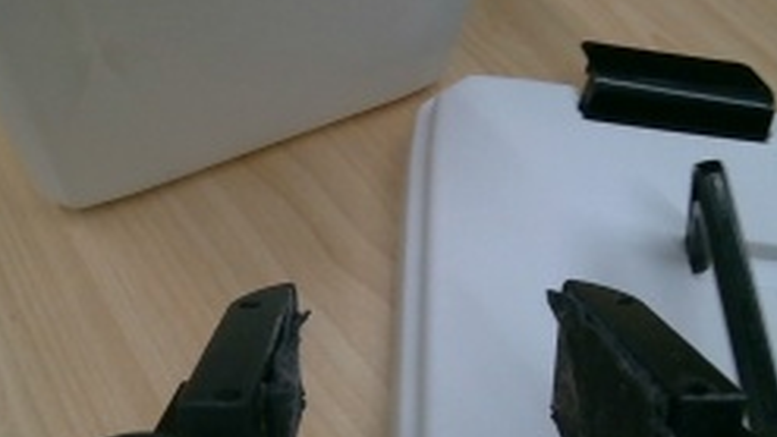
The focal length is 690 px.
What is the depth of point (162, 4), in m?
0.167
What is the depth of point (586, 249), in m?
0.210
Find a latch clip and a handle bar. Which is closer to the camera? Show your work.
Latch clip: pixel (674, 89), depth: about 23.3 cm
Handle bar: pixel (740, 297), depth: about 18.7 cm
Depths: 18.7 < 23.3
Closer to the camera: handle bar
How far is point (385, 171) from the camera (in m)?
0.247
